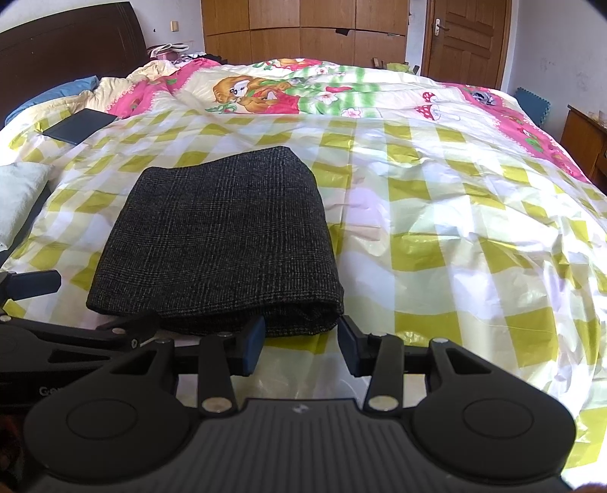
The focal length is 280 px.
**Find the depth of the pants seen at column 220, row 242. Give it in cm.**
I'd estimate 23.1 cm.

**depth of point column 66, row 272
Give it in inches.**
Somewhere near 9.3 in.

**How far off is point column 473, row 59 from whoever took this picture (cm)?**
That's 189.5 cm.

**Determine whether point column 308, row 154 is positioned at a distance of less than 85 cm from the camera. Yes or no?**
yes

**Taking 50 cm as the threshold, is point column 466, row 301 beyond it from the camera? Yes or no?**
no

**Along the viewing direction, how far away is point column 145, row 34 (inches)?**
Approximately 46.1 in.

